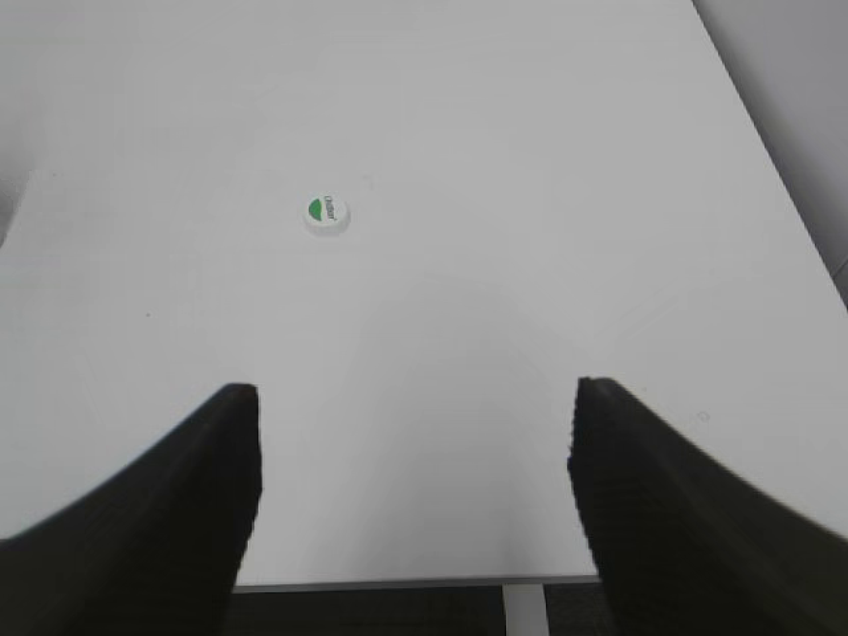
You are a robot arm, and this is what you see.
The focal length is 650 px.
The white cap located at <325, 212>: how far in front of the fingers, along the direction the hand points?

334 millimetres

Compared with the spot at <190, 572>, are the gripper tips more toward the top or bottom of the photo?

Top

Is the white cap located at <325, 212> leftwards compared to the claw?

Yes

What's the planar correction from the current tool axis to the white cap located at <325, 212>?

60 millimetres left, 61 millimetres down

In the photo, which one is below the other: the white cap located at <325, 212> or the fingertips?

The fingertips

